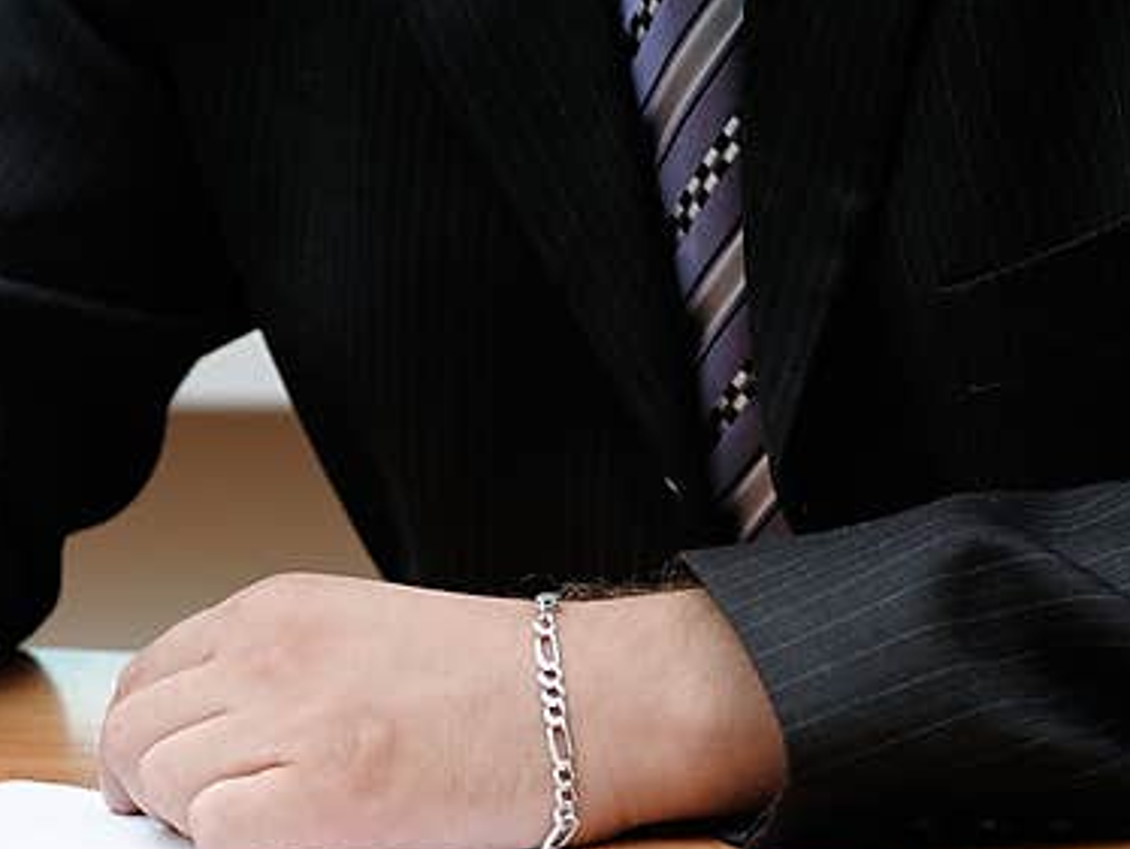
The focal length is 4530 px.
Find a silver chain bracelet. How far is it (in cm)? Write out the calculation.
Pixel: (554, 726)
Endpoints: (542, 596), (566, 847)
Span in pixels = √((566 − 542)² + (847 − 596)²) = 252 px
Physical span ≈ 6.1 cm
Distance from the camera = focal length × physical span ÷ span in pixels = 4530 × 6.1 ÷ 252 = 109.7 cm
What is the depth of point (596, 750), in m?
1.09
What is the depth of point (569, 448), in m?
1.38
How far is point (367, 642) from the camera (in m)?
1.11
